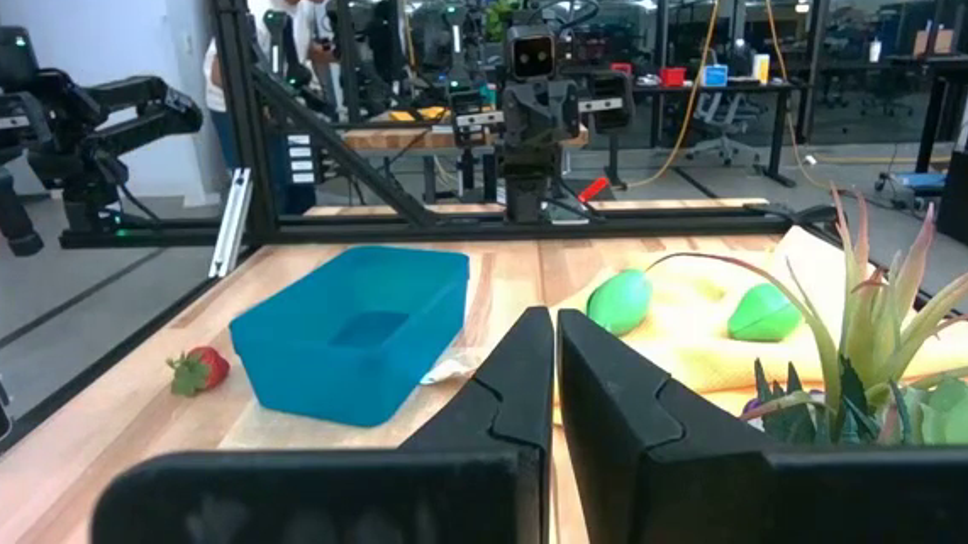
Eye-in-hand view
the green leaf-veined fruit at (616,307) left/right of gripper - right
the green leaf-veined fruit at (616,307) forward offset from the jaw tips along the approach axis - 13 inches
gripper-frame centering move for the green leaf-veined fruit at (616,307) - 3 inches to the right, 7 inches down
